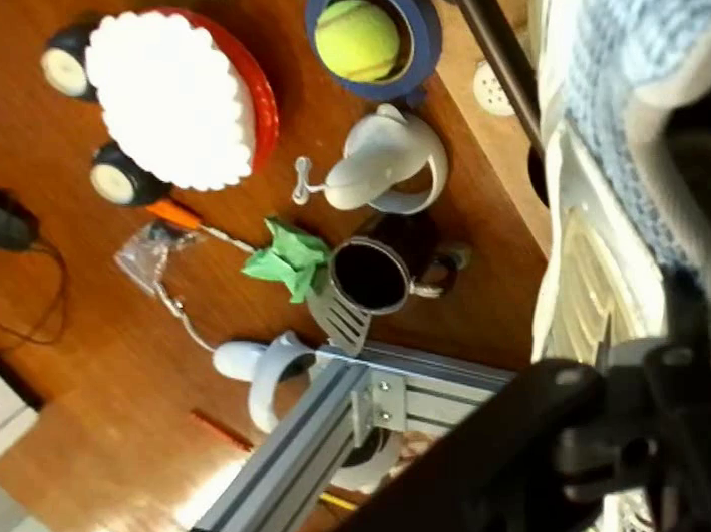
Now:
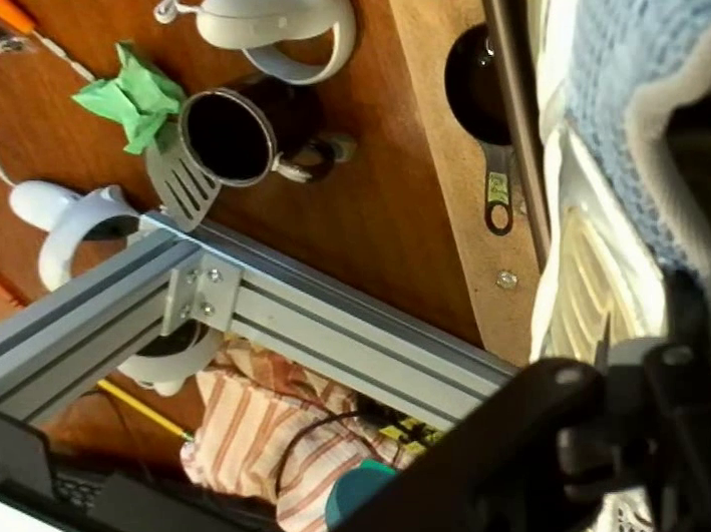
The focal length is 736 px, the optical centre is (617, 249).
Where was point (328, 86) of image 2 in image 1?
[436, 207]
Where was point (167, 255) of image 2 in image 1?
[345, 380]
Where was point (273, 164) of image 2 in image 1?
[410, 288]
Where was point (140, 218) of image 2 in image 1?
[316, 353]
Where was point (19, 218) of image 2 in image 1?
[224, 375]
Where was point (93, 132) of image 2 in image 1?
[263, 293]
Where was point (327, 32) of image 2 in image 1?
[425, 166]
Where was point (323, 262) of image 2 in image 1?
[468, 353]
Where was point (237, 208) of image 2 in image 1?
[389, 325]
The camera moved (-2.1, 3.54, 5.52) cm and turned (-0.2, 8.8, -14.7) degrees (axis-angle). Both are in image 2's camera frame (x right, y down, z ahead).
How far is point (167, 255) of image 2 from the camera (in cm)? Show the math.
Match in image 1: (345, 380)
Lens distortion: small
With the camera's turn undone = (345, 380) rotated by (0.2, -8.8, 14.7) degrees = (182, 293)
Shift in y = 293 - 255 = 38 px
Pixels from centre = 293 - 249 = 44 px
Depth = (focal length × move down - pixels from centre × move ahead) / shift = (736 × 3.54 - 44 × 5.52) / 38 = (2605.44 - 242.88) / 38 = 2362.56 / 38 = 62.2 cm
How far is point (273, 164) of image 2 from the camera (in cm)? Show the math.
Match in image 1: (410, 288)
Lens distortion: small
With the camera's turn undone = (410, 288) rotated by (0.2, -8.8, 14.7) degrees = (280, 216)
Shift in y = 216 - 164 = 52 px
Pixels from centre = 216 - 249 = -33 px
Depth = (focal length × move down - pixels from centre × move ahead) / shift = (736 × 3.54 - (-33) × 5.52) / 52 = (2605.44 - (-182.16)) / 52 = 2787.6 / 52 = 53.6 cm
